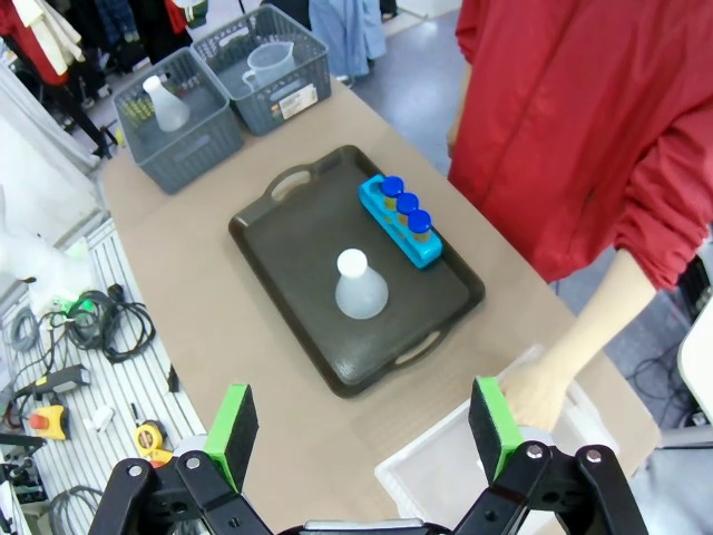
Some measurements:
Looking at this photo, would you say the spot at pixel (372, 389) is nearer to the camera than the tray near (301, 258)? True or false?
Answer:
true
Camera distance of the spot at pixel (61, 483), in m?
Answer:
0.71
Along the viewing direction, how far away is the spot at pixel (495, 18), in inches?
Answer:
18
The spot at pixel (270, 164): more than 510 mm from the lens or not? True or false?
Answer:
true
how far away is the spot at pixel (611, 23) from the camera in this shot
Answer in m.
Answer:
0.32
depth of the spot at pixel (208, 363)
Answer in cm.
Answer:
65
